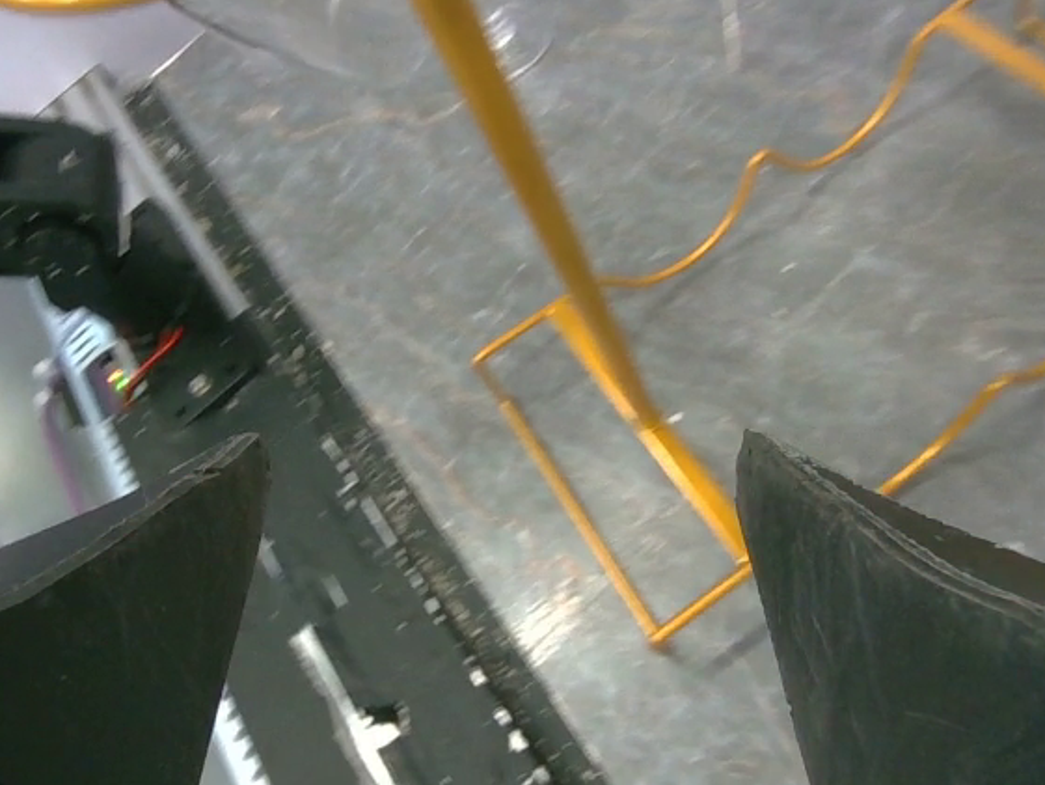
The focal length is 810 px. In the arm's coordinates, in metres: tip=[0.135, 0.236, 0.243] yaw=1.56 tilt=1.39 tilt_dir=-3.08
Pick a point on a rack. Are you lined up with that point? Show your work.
Rack: at (541, 194)
Spot straight below the gripper: (692, 641)
Gap right in the picture ≈ 0.005 m (measured parallel to the ground, though from here the point appears left of the landing spot)
Gap up in the picture ≈ 0.069 m
Picture right, in the arm's axes = (cos(yaw), sin(yaw)) = (cos(1.56), sin(1.56)) = (0.011, 1.000)
Picture up, in the arm's axes = (-sin(yaw), cos(yaw)) = (-1.000, 0.011)
Move = gap right × picture right + gap up × picture up = 0.005 × (0.011, 1.000) + 0.069 × (-1.000, 0.011) = (-0.069, 0.006) m
Target = tip + move = (0.135, 0.236) + (-0.069, 0.006) = (0.066, 0.242) m
Distance to move = √((-0.069)² + 0.006²) = 0.069 m
Lined up (within 0.02 m)? 0.069 ≥ 0.02, so no
